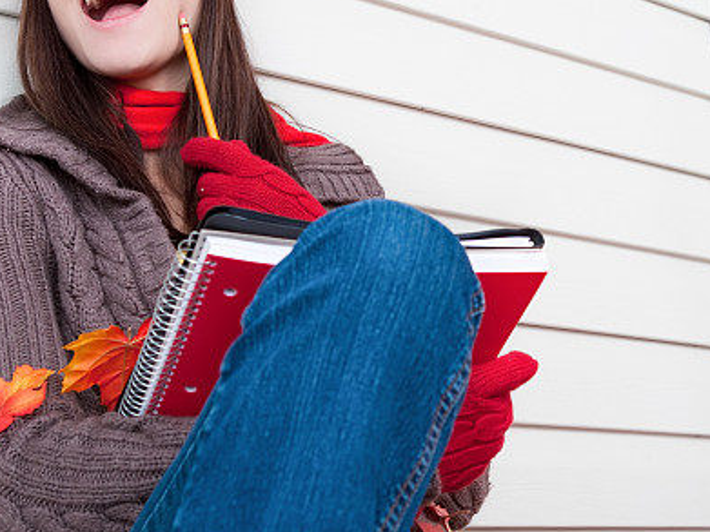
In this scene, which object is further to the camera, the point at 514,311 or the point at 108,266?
the point at 108,266

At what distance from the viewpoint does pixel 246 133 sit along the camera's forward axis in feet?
4.46

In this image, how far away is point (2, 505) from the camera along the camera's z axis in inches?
40.0

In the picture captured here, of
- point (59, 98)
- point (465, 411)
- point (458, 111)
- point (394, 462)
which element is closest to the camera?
point (394, 462)

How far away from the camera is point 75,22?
1.33 meters

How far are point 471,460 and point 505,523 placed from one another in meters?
0.52

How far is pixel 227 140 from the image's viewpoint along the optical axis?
129 centimetres

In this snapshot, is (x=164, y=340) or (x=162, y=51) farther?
(x=162, y=51)

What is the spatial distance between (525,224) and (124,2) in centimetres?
67

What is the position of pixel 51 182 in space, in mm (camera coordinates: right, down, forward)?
(-291, -80, 1213)

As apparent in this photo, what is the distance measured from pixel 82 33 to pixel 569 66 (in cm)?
84

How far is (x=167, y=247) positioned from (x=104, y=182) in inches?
3.5

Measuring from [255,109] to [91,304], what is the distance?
1.07ft

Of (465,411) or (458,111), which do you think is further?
(458,111)

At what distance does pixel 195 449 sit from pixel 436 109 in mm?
1111

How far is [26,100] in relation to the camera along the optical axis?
134cm

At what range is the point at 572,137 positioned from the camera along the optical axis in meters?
1.86

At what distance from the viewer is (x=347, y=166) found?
141 cm

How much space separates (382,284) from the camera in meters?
0.68

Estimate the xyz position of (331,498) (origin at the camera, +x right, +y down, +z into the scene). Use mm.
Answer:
(-12, 121, 632)

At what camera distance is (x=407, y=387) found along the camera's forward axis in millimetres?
680

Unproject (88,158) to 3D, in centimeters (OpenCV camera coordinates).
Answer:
(-26, -10, 124)

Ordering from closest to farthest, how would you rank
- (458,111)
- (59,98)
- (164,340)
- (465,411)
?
(164,340)
(465,411)
(59,98)
(458,111)
